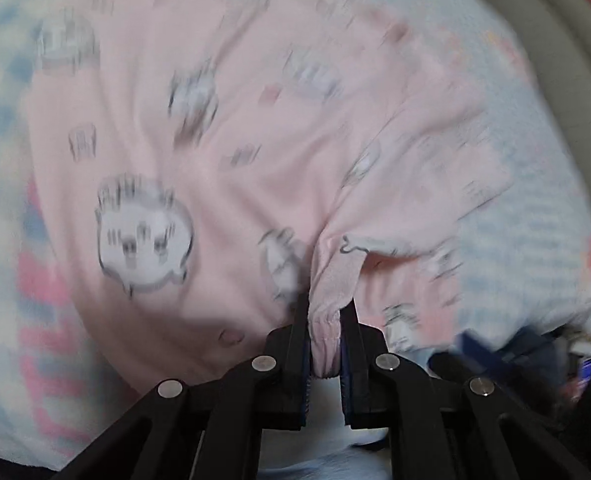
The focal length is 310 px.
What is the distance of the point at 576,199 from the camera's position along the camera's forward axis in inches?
16.49

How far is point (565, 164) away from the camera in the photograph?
18.22 inches

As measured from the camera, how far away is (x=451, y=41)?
1.265 feet

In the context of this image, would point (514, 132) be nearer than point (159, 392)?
No

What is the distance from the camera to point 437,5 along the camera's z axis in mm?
414

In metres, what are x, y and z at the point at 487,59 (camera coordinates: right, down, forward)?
(0.374, -0.358, 0.436)

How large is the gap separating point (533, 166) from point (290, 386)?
51.9 cm

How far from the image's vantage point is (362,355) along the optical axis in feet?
0.298

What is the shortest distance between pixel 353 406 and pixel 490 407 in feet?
0.123

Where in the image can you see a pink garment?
[240, 133]

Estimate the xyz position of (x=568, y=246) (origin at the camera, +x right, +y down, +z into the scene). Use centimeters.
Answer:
(42.4, 1.7, 33.4)

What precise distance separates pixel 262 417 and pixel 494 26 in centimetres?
92.9

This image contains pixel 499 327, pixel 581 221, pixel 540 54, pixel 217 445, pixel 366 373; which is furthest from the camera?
pixel 540 54

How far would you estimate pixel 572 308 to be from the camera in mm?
322

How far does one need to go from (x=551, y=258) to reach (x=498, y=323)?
0.169 metres

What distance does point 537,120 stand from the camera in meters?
0.463

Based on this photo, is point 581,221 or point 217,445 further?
point 581,221

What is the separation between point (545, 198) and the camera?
0.355 meters
